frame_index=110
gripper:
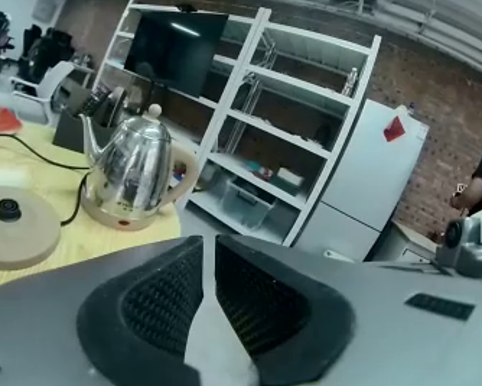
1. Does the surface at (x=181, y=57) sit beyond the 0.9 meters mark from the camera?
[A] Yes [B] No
A
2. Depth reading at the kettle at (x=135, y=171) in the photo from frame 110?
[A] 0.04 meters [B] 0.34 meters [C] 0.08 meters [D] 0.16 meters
B
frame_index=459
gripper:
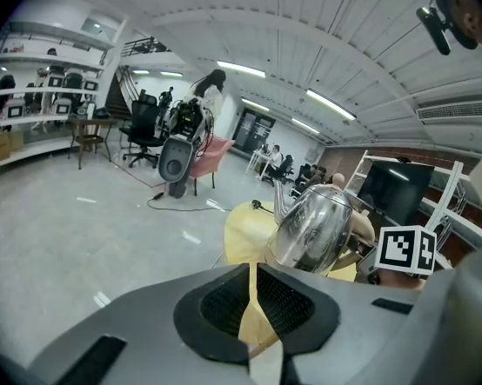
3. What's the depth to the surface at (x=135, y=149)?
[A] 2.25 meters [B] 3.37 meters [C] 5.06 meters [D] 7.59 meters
A
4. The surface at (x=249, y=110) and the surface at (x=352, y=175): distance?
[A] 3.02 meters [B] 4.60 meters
B
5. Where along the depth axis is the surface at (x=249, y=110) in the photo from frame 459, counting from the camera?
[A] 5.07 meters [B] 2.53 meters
A
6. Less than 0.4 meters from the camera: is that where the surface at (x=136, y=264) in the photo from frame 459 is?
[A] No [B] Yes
A
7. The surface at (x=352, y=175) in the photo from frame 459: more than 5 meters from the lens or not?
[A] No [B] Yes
A
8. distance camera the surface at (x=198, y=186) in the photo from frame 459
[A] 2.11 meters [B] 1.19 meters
A
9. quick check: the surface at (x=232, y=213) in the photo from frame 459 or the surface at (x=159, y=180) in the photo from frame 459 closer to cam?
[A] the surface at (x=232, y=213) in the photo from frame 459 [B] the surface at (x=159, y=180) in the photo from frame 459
A
